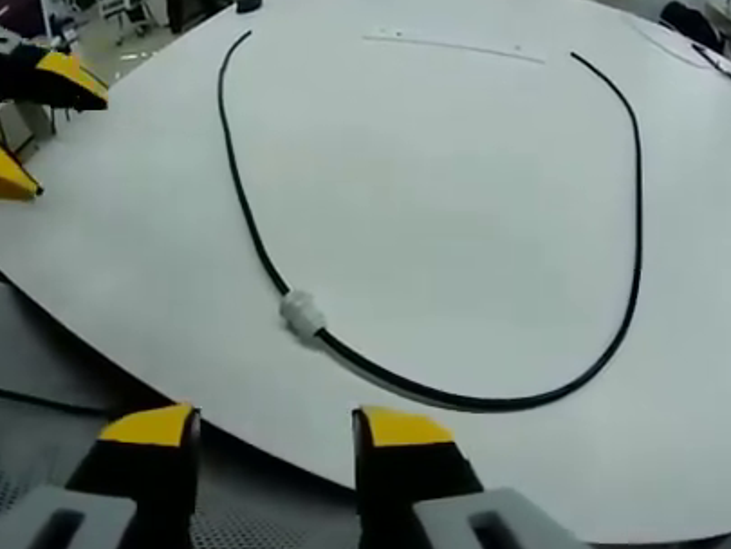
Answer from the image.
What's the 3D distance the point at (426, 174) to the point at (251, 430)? Just about 0.248 m.
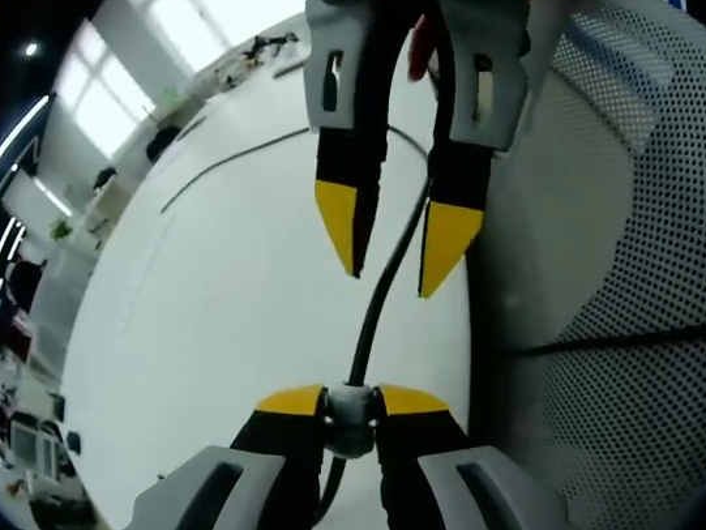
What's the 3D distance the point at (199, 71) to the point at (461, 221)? Just about 2.814 m.
